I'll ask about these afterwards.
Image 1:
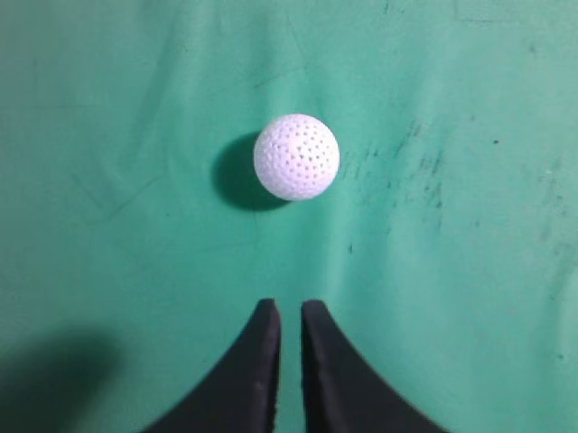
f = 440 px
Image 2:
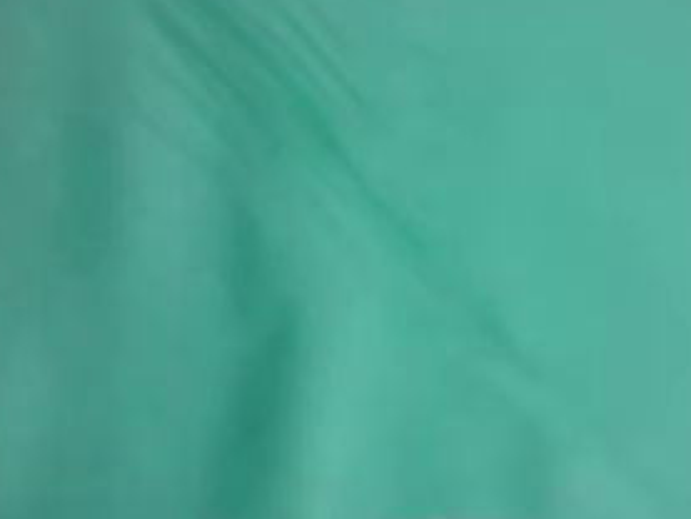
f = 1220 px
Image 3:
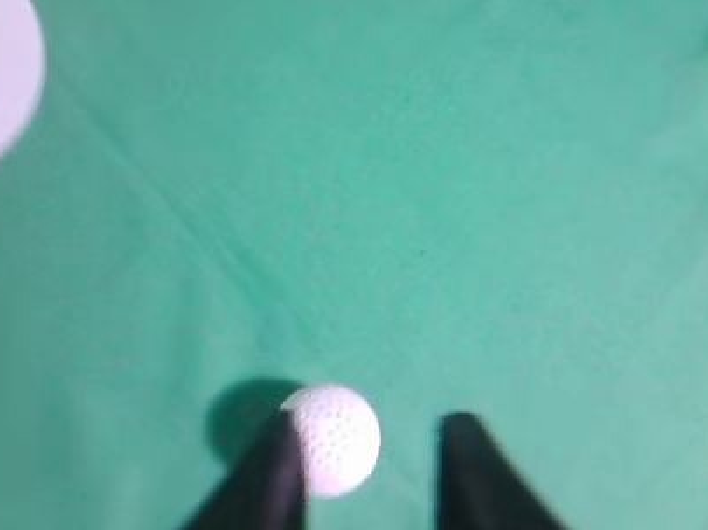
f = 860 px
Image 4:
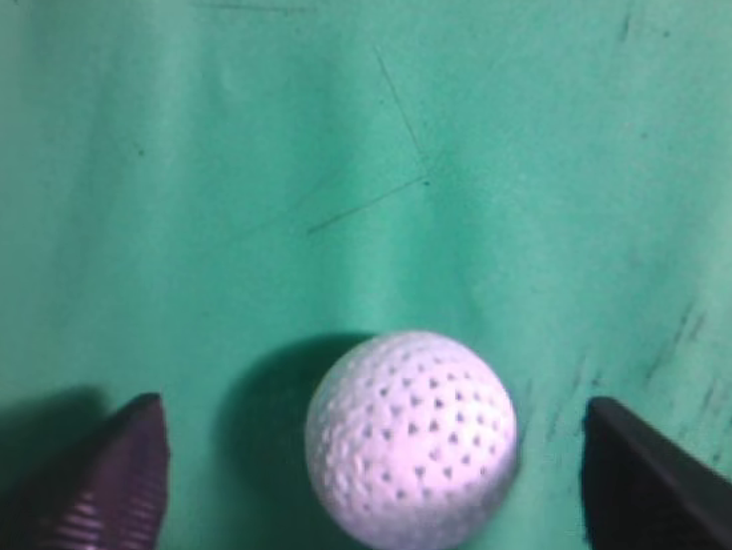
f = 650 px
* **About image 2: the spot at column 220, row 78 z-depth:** 28.3 centimetres
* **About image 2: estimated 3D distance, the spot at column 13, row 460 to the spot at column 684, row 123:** 16.2 centimetres
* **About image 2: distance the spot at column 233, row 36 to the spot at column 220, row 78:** 1.1 centimetres
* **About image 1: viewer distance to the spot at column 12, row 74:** 22.6 centimetres
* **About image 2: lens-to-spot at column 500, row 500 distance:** 25.0 centimetres
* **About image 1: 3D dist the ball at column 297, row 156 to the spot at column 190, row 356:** 11.6 centimetres
